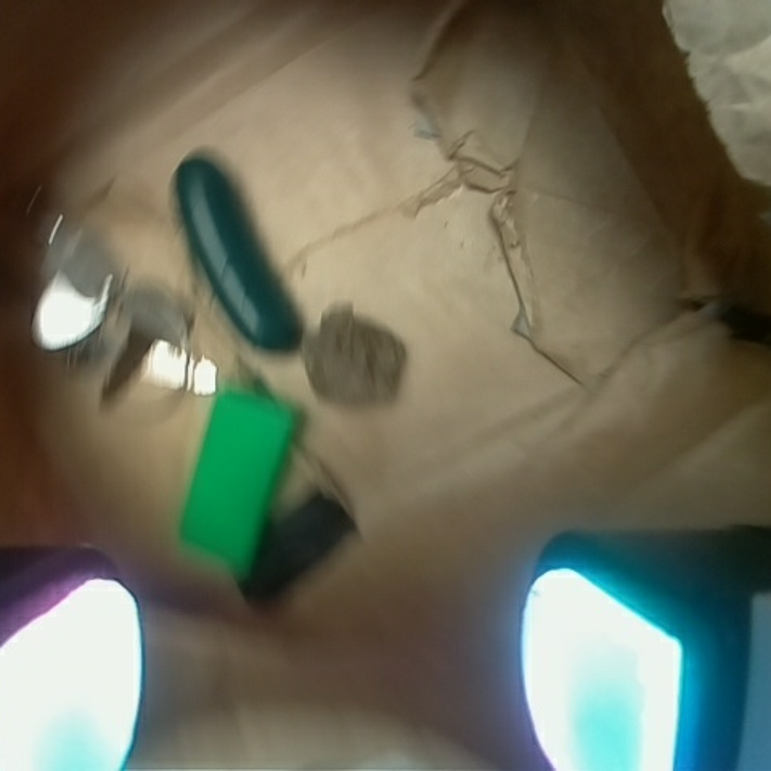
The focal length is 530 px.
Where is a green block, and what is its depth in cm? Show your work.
Pixel: (248, 437)
Opposite edges: (195, 471), (274, 494)
Apparent span = √((274 - 195)² + (494 - 471)²) = 82 px
True span ≈ 3.1 cm
Depth = focal length · true span / apparent span = 530 · 3.1 / 82 = 20.0 cm
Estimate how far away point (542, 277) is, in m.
0.187
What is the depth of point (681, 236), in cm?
17.3
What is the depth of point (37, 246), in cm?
20.0
